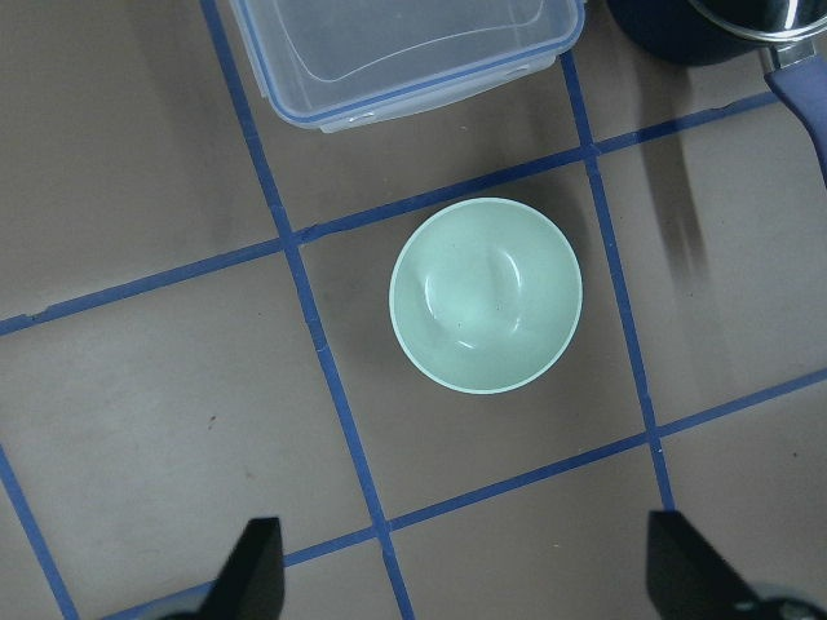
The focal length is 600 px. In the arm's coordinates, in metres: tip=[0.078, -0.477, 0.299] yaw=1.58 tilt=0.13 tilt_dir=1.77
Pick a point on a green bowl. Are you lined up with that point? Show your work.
Green bowl: at (486, 284)
Spot straight below the gripper: (382, 352)
Offset right in the image ≈ 0.080 m
Offset up in the image ≈ 0.050 m
Image right, in the arm's axes = (cos(yaw), sin(yaw)) = (cos(1.58), sin(1.58)) = (-0.009, 1.000)
Image up, in the arm's axes = (-sin(yaw), cos(yaw)) = (-1.000, -0.009)
Move = offset right × image right + offset up × image up = 0.080 × (-0.009, 1.000) + 0.050 × (-1.000, -0.009) = (-0.051, 0.080) m
New position = tip + move = (0.078, -0.477) + (-0.051, 0.080) = (0.027, -0.397) m
Length of the move = √((-0.051)² + 0.080²) = 0.095 m
Lined up (within 0.02 m)? 0.095 ≥ 0.02, so no
